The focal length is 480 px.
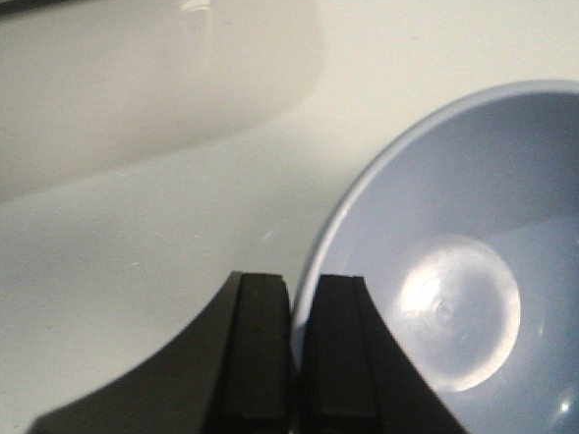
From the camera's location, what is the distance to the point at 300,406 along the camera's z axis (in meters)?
0.087

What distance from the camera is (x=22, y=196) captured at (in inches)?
10.05

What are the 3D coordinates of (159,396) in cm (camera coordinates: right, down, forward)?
(-1.9, 2.6, 7.2)

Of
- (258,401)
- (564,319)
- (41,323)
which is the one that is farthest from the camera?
(41,323)

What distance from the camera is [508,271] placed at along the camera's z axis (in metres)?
0.166

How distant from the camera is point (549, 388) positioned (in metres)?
0.161

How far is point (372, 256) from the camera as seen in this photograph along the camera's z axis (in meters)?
0.154

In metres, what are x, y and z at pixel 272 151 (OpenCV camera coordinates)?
(-0.010, -0.038, 0.275)

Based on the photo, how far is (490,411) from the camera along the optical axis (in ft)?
0.529

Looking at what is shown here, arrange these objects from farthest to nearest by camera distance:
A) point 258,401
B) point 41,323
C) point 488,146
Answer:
1. point 41,323
2. point 488,146
3. point 258,401

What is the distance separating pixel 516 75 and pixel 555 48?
1.34 inches

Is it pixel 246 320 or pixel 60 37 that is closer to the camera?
pixel 246 320

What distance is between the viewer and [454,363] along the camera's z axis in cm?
16.5

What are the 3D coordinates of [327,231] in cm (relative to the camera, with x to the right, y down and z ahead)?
(1.1, 0.4, 13.9)

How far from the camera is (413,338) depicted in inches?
6.46

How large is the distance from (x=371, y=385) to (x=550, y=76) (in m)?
0.294

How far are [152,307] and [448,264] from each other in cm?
16.1

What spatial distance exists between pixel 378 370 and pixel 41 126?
0.242 metres

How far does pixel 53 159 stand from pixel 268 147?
0.377ft

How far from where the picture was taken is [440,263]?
164 mm

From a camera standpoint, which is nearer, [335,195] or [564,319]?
[564,319]

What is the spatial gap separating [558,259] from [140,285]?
19.6 centimetres

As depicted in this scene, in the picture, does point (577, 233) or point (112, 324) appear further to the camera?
point (112, 324)
